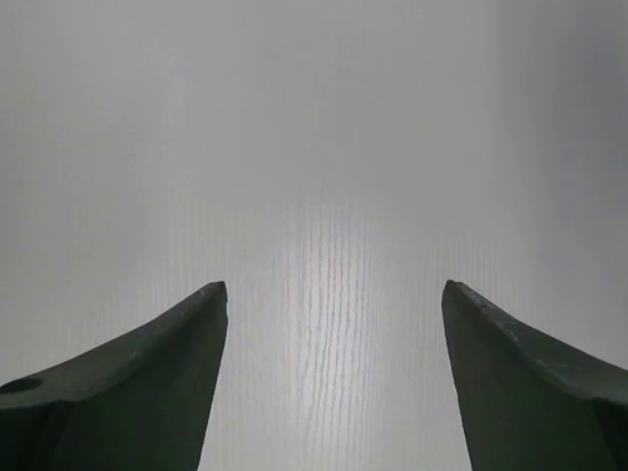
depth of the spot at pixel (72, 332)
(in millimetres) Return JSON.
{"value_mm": 251}
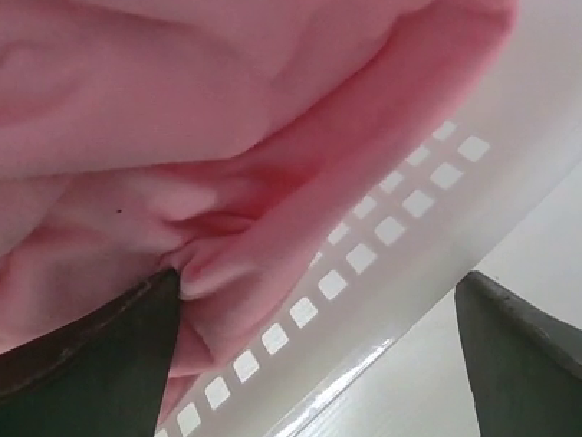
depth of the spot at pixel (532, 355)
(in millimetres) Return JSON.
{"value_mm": 92}
